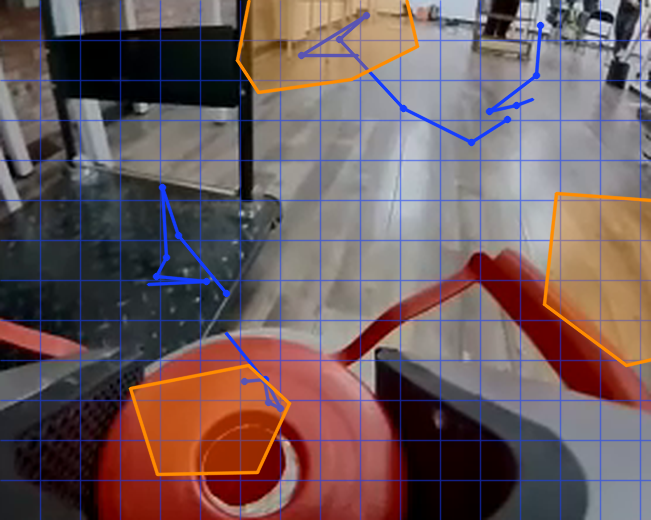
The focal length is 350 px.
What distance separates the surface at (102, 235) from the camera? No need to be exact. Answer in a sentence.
The distance from the camera to the surface at (102, 235) is 0.6 m.
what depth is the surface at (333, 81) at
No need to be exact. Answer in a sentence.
Measured from the camera, the surface at (333, 81) is 2.2 m away.
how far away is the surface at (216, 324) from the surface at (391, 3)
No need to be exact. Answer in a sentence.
The distance of the surface at (391, 3) from the surface at (216, 324) is about 5.8 m.
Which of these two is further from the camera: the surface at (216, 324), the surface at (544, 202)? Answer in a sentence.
Between the surface at (544, 202) and the surface at (216, 324), the one that lies farther from the camera is the surface at (544, 202).
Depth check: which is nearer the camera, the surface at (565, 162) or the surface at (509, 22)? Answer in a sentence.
Measured from the camera, the closer of the surface at (565, 162) and the surface at (509, 22) is the surface at (565, 162).
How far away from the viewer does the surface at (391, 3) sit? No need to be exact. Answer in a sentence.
The range from the camera to the surface at (391, 3) is 4.6 m.
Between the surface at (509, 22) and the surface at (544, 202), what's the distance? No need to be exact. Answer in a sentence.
As the crow flies, the surface at (509, 22) to the surface at (544, 202) is 3.6 m.
